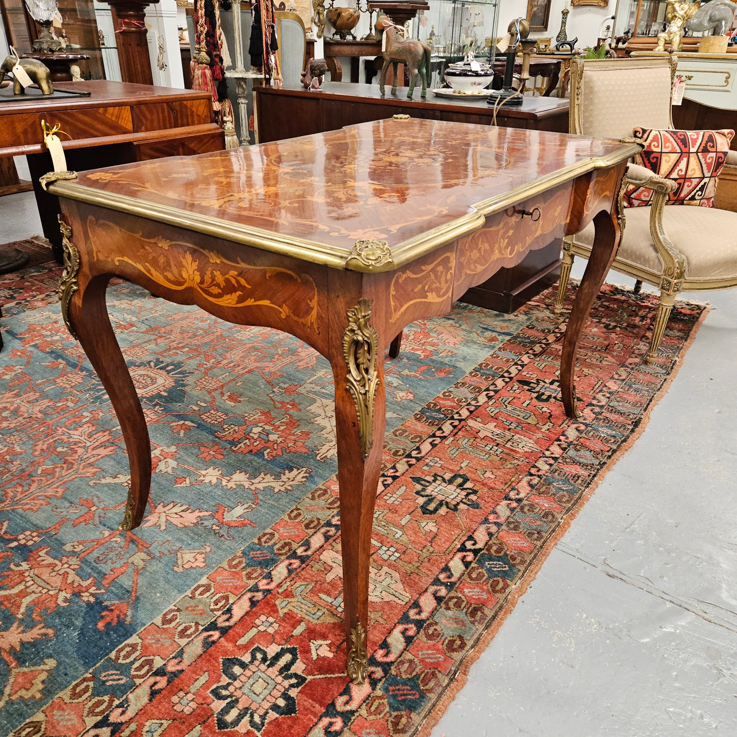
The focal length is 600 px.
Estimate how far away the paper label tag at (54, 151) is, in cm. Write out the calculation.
Edge pixels: (50, 135), (62, 172)
True size: about 9.1 cm
Apparent size = sqrt((62 - 50)^2 + (172 - 135)^2) = 39 px
Depth = focal length * true size / apparent size = 600 * 9.1 / 39 = 140.0 cm
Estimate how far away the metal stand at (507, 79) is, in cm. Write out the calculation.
Edge pixels: (515, 49), (493, 105)
True size: about 31.6 cm
Apparent size = sqrt((515 - 493)^2 + (105 - 49)^2) = 60 px
Depth = focal length * true size / apparent size = 600 * 31.6 / 60 = 316.0 cm
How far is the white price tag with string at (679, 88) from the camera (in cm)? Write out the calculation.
Edge pixels: (682, 75), (673, 105)
True size: about 17.2 cm
Apparent size = sqrt((682 - 673)^2 + (105 - 75)^2) = 31 px
Depth = focal length * true size / apparent size = 600 * 17.2 / 31 = 332.9 cm
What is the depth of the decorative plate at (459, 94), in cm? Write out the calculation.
Edge pixels: (431, 90), (493, 91)
True size: about 33.9 cm
Apparent size = sqrt((493 - 431)^2 + (91 - 90)^2) = 62 px
Depth = focal length * true size / apparent size = 600 * 33.9 / 62 = 328.1 cm
